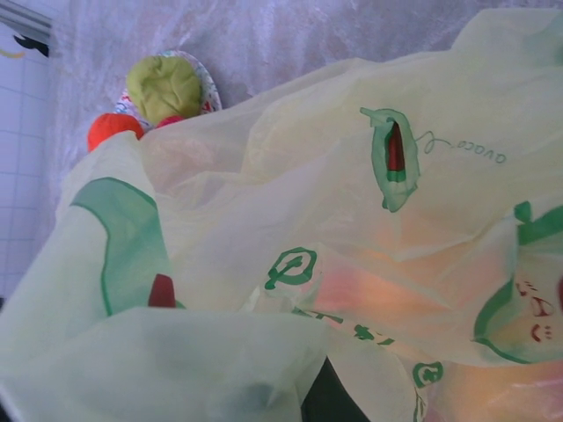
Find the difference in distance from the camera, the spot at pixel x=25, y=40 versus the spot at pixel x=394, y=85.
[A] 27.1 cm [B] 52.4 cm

[B] 52.4 cm

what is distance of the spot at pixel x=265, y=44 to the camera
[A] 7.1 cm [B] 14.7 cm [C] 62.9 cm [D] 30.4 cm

[D] 30.4 cm

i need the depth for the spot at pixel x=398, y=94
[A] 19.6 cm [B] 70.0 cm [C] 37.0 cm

[A] 19.6 cm

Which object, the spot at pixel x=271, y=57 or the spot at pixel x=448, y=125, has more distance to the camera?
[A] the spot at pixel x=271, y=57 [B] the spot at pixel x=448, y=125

[A] the spot at pixel x=271, y=57

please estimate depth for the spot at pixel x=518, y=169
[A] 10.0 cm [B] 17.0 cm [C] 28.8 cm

[B] 17.0 cm

